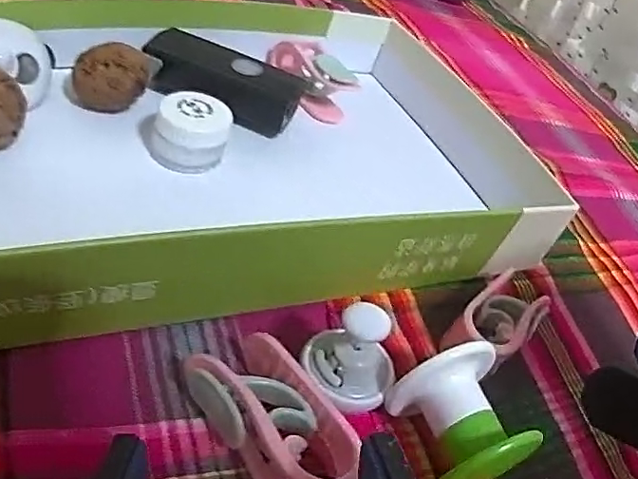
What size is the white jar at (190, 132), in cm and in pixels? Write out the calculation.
True size ≈ 2.6 cm
Edge pixels: (154, 120), (225, 144)
Size in pixels = √((225 − 154)² + (144 − 120)²) = 75 px
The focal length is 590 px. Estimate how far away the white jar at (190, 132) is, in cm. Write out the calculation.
Depth = focal length × true size / size in pixels = 590 × 2.6 / 75 = 20.5 cm
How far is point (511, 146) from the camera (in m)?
0.220
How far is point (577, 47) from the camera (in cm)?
81.2
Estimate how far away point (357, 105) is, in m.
0.268
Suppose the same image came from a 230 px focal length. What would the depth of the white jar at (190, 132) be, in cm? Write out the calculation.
Depth = focal length × true size / size in pixels = 230 × 2.6 / 75 = 8.0 cm
